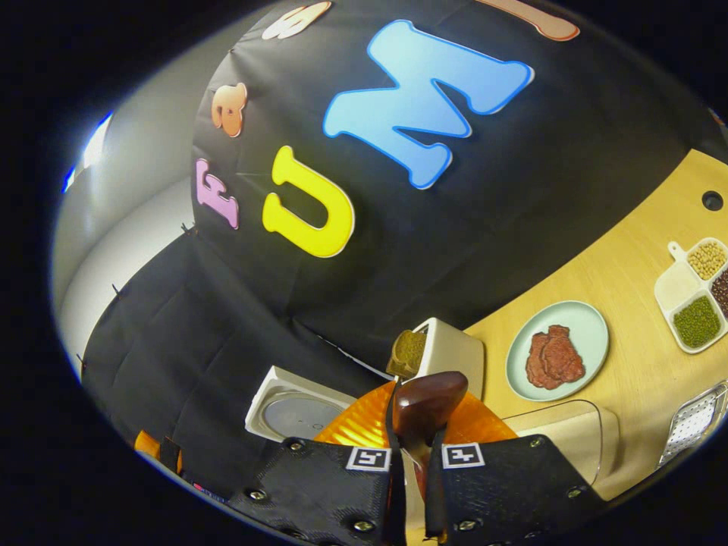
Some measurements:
Let me know the depth of the wooden spoon at (427, 405). No need to be exact.
0.08 m
Compute the depth of point (252, 412) in camera coordinates. No need to be exact.
0.38 m
what is distance of point (409, 95) to the camera
No need to be exact.
0.28 m
distance camera point (361, 158)
No need to be exact.
0.41 m
Along the viewing direction, how far away is point (506, 315)? No need to be exact.
0.47 m
What's the range from the camera to point (440, 317)? No need to be exact.
0.58 m
